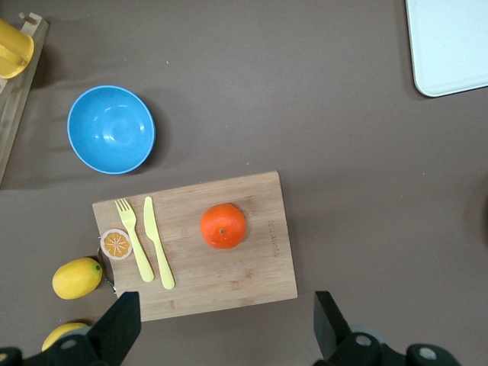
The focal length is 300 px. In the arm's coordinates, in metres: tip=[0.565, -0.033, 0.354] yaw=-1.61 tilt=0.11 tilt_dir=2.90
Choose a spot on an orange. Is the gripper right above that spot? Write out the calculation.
Orange: pixel (223, 224)
Spot straight below the gripper: (244, 181)
Gap right in the image ≈ -0.035 m
Gap up in the image ≈ -0.058 m
Image right, in the arm's axes = (cos(yaw), sin(yaw)) = (cos(-1.61), sin(-1.61)) = (-0.039, -0.999)
Image up, in the arm's axes = (-sin(yaw), cos(yaw)) = (0.999, -0.039)
Move = gap right × image right + gap up × image up = -0.035 × (-0.039, -0.999) + (-0.058) × (0.999, -0.039) = (-0.057, 0.037) m
New position = tip + move = (0.565, -0.033) + (-0.057, 0.037) = (0.508, 0.004) m
Length of the move = √((-0.057)² + 0.037²) = 0.068 m
Lined up (within 0.02 m)? 0.068 ≥ 0.02, so no
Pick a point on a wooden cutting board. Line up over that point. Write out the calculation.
Wooden cutting board: pixel (252, 274)
Spot straight below the gripper: (244, 181)
Gap right in the image ≈ 0.010 m
Gap up in the image ≈ -0.172 m
Image right, in the arm's axes = (cos(yaw), sin(yaw)) = (cos(-1.61), sin(-1.61)) = (-0.039, -0.999)
Image up, in the arm's axes = (-sin(yaw), cos(yaw)) = (0.999, -0.039)
Move = gap right × image right + gap up × image up = 0.010 × (-0.039, -0.999) + (-0.172) × (0.999, -0.039) = (-0.172, -0.003) m
New position = tip + move = (0.565, -0.033) + (-0.172, -0.003) = (0.393, -0.036) m
Length of the move = √((-0.172)² + (-0.003)²) = 0.172 m
Lined up already (within 0.02 m)? 0.172 ≥ 0.02, so no
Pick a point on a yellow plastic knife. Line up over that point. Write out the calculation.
Yellow plastic knife: pixel (149, 219)
Spot straight below the gripper: (244, 181)
Gap right in the image ≈ -0.169 m
Gap up in the image ≈ -0.063 m
Image right, in the arm's axes = (cos(yaw), sin(yaw)) = (cos(-1.61), sin(-1.61)) = (-0.039, -0.999)
Image up, in the arm's axes = (-sin(yaw), cos(yaw)) = (0.999, -0.039)
Move = gap right × image right + gap up × image up = -0.169 × (-0.039, -0.999) + (-0.063) × (0.999, -0.039) = (-0.056, 0.171) m
New position = tip + move = (0.565, -0.033) + (-0.056, 0.171) = (0.509, 0.138) m
Length of the move = √((-0.056)² + 0.171²) = 0.180 m
Lined up already (within 0.02 m)? 0.180 ≥ 0.02, so no
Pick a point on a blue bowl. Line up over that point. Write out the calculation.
Blue bowl: pixel (110, 123)
Spot straight below the gripper: (244, 181)
Gap right in the image ≈ -0.223 m
Gap up in the image ≈ 0.103 m
Image right, in the arm's axes = (cos(yaw), sin(yaw)) = (cos(-1.61), sin(-1.61)) = (-0.039, -0.999)
Image up, in the arm's axes = (-sin(yaw), cos(yaw)) = (0.999, -0.039)
Move = gap right × image right + gap up × image up = -0.223 × (-0.039, -0.999) + 0.103 × (0.999, -0.039) = (0.112, 0.219) m
New position = tip + move = (0.565, -0.033) + (0.112, 0.219) = (0.677, 0.186) m
Length of the move = √(0.112² + 0.219²) = 0.246 m
Lined up already (within 0.02 m)? 0.246 ≥ 0.02, so no
